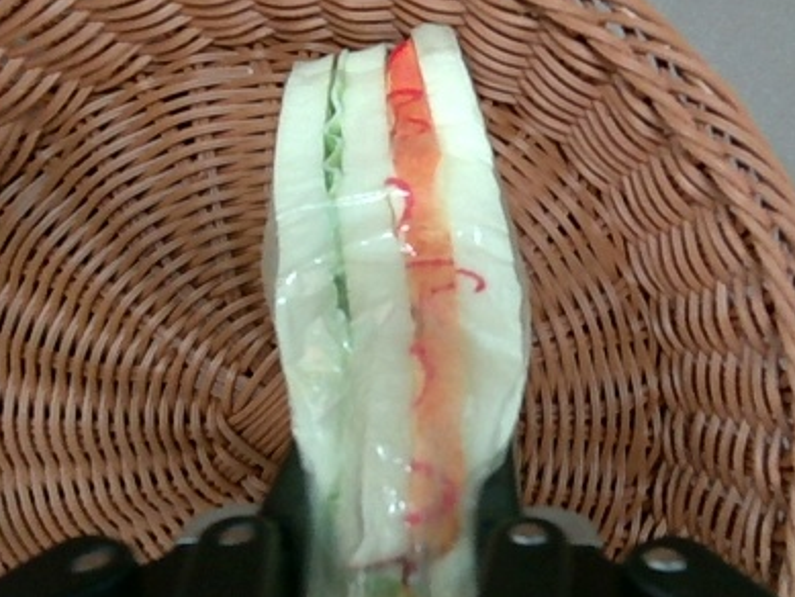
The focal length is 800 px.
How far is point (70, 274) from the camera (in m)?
0.236
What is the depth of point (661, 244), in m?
0.223
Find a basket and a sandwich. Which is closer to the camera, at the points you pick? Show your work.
Basket: pixel (33, 250), depth ≈ 23.6 cm
Sandwich: pixel (401, 334), depth ≈ 14.3 cm
Comparison: 14.3 < 23.6
Answer: sandwich
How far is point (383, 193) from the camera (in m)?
0.158
